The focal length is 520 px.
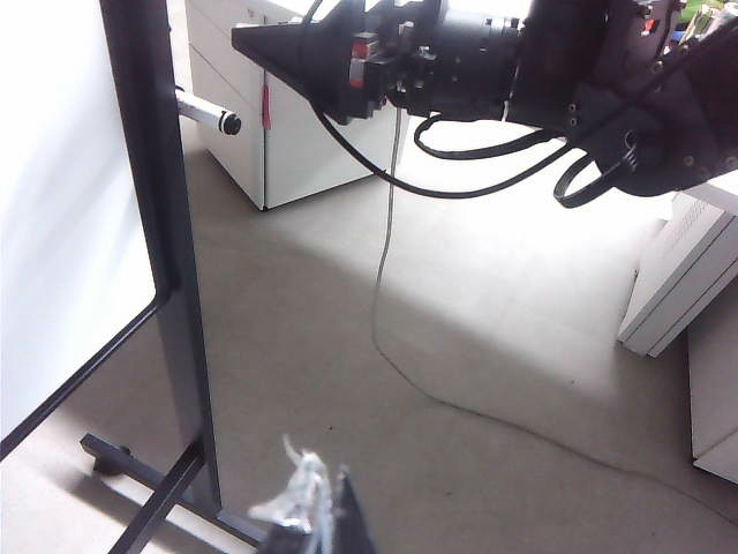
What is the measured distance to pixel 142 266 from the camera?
43.8cm

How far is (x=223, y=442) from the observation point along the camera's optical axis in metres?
1.09

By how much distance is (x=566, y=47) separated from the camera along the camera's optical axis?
0.26m

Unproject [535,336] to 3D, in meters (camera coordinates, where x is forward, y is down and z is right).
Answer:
(1.427, 0.158, 0.427)

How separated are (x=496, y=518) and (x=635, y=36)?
1.04m

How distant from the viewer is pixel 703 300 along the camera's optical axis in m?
1.27

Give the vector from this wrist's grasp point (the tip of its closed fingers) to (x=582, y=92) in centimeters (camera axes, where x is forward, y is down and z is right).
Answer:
(17.3, -13.2, 11.3)

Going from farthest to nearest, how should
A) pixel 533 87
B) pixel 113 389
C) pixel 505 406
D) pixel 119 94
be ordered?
pixel 505 406
pixel 113 389
pixel 119 94
pixel 533 87

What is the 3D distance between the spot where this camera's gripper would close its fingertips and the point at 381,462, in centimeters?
108.0

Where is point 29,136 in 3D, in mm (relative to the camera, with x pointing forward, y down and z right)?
(289, -78, -192)

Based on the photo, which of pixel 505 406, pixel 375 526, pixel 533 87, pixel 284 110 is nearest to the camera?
pixel 533 87

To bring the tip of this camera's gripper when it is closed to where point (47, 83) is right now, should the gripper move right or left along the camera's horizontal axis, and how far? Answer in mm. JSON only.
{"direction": "left", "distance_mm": 171}

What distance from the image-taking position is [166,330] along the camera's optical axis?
540 mm

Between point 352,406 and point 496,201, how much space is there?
3.176ft

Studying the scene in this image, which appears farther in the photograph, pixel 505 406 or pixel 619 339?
pixel 619 339

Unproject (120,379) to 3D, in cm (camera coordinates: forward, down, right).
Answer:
(115.8, 22.2, -56.8)

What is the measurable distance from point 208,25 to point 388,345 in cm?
94.5

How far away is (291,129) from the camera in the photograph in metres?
1.43

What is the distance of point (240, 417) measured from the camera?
1.14m

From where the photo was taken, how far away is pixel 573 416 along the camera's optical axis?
1.28 m

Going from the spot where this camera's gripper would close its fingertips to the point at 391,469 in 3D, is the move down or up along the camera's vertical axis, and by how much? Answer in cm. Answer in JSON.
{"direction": "down", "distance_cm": 36.5}

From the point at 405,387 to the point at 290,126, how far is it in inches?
29.74

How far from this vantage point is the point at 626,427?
1278 mm

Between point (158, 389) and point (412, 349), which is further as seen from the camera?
point (412, 349)

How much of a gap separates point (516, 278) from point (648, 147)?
1.35m

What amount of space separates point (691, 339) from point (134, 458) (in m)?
1.44

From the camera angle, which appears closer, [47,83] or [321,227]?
[47,83]
